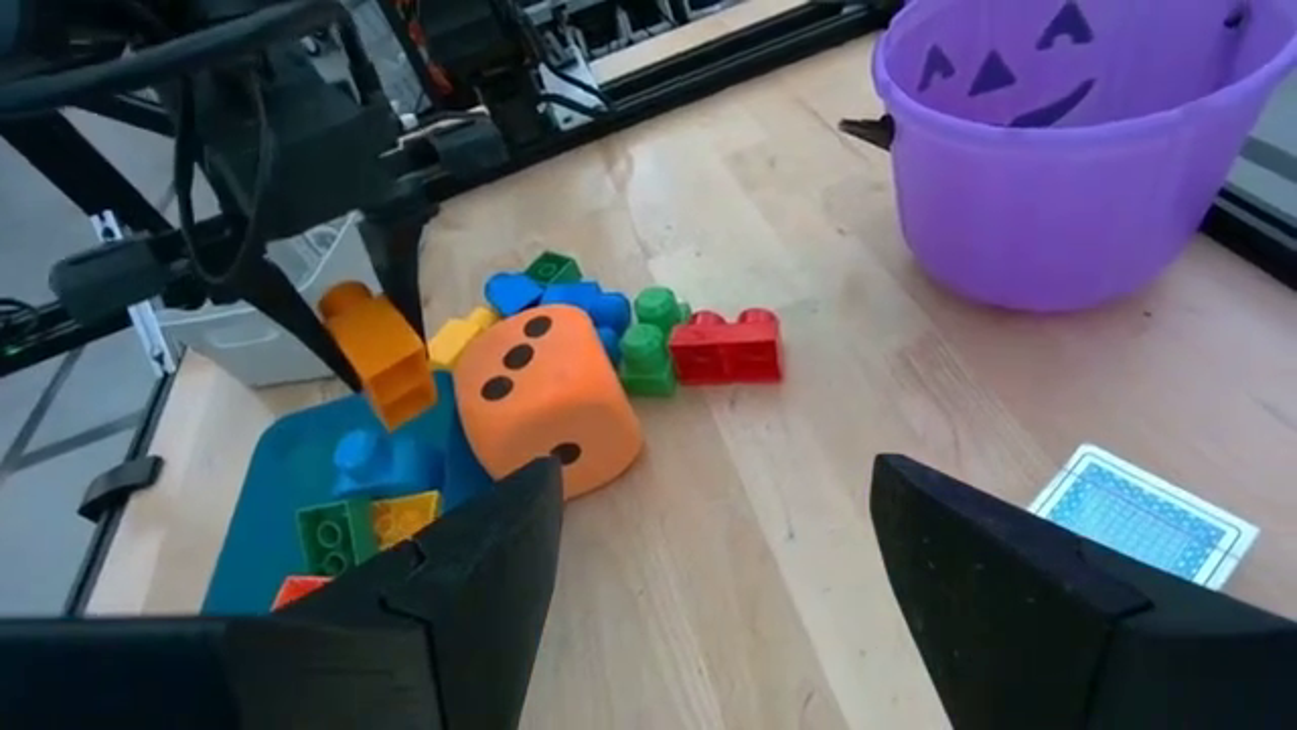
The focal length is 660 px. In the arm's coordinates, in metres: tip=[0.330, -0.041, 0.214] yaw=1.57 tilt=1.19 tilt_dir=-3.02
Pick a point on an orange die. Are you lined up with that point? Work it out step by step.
Orange die: pixel (542, 396)
Going straight down, the gripper lands: below the image
Gap right in the image ≈ -0.102 m
Gap up in the image ≈ 0.156 m
Image right, in the arm's axes = (cos(yaw), sin(yaw)) = (cos(1.57), sin(1.57)) = (0.001, 1.000)
Image up, in the arm's axes = (-sin(yaw), cos(yaw)) = (-1.000, 0.001)
Move = gap right × image right + gap up × image up = -0.102 × (0.001, 1.000) + 0.156 × (-1.000, 0.001) = (-0.156, -0.102) m
Goal = tip + move = (0.330, -0.041) + (-0.156, -0.102) = (0.174, -0.143) m
Distance to move = √((-0.156)² + (-0.102)²) = 0.186 m
Lined up (within 0.02 m)? 0.186 ≥ 0.02, so no
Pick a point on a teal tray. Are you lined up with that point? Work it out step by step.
Teal tray: pixel (266, 509)
Going straight down, the gripper lands: below the image
Gap right in the image ≈ -0.276 m
Gap up in the image ≈ 0.141 m
Image right, in the arm's axes = (cos(yaw), sin(yaw)) = (cos(1.57), sin(1.57)) = (0.001, 1.000)
Image up, in the arm's axes = (-sin(yaw), cos(yaw)) = (-1.000, 0.001)
Move = gap right × image right + gap up × image up = -0.276 × (0.001, 1.000) + 0.141 × (-1.000, 0.001) = (-0.141, -0.276) m
Goal = tip + move = (0.330, -0.041) + (-0.141, -0.276) = (0.189, -0.317) m
Distance to move = √((-0.141)² + (-0.276)²) = 0.310 m
Lined up (within 0.02 m)? 0.310 ≥ 0.02, so no
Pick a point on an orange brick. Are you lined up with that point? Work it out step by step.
Orange brick: pixel (379, 351)
Going straight down, the gripper lands: below the image
Gap right in the image ≈ -0.162 m
Gap up in the image ≈ 0.157 m
Image right, in the arm's axes = (cos(yaw), sin(yaw)) = (cos(1.57), sin(1.57)) = (0.001, 1.000)
Image up, in the arm's axes = (-sin(yaw), cos(yaw)) = (-1.000, 0.001)
Move = gap right × image right + gap up × image up = -0.162 × (0.001, 1.000) + 0.157 × (-1.000, 0.001) = (-0.157, -0.162) m
Goal = tip + move = (0.330, -0.041) + (-0.157, -0.162) = (0.173, -0.203) m
Distance to move = √((-0.157)² + (-0.162)²) = 0.226 m
Lined up (within 0.02 m)? 0.226 ≥ 0.02, so no
